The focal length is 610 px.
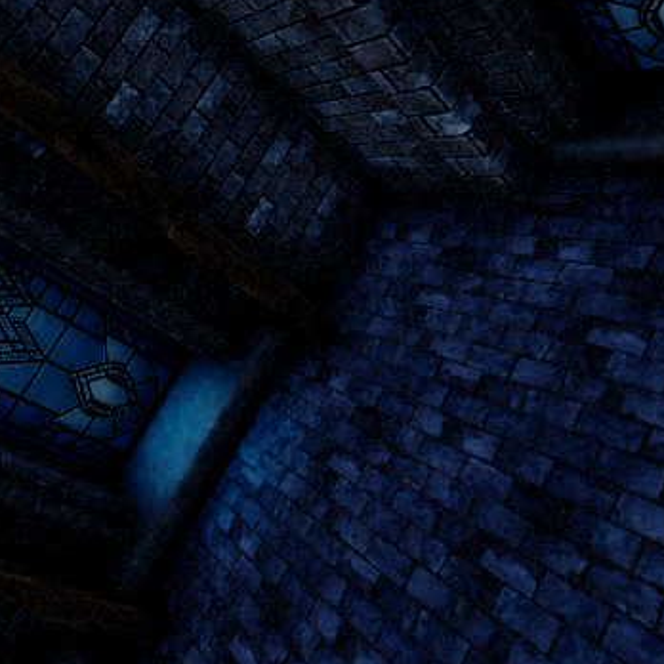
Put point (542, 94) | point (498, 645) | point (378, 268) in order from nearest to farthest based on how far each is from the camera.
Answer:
point (498, 645) < point (542, 94) < point (378, 268)

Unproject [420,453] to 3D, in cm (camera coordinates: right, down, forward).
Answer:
(60, 82, 439)

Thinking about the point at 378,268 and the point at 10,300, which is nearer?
the point at 10,300

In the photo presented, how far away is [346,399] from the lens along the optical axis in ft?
16.8

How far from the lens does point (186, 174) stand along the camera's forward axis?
486 centimetres

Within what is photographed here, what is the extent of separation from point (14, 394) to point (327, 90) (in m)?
3.52

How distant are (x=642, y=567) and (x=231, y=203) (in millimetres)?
3826

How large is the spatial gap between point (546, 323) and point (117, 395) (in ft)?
11.7

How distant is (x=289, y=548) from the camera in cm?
476

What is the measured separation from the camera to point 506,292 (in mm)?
4561

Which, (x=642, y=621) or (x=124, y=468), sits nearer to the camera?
(x=642, y=621)

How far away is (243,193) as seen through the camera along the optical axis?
521 centimetres

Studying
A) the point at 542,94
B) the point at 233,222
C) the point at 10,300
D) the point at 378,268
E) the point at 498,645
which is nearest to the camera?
the point at 498,645

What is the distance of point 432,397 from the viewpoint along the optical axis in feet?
14.9

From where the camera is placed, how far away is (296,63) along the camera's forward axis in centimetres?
465

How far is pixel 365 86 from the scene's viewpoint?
14.7 feet

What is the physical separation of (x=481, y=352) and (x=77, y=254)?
9.75 ft

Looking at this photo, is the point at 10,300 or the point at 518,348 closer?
the point at 518,348

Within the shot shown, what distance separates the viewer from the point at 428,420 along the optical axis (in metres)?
4.48

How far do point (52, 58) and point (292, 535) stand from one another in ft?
12.9

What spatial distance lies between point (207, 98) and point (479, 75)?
85.5 inches

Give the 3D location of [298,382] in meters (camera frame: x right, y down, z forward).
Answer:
(-0.32, 0.44, 5.63)

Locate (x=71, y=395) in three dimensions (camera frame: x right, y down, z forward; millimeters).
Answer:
(-2222, 528, 5093)
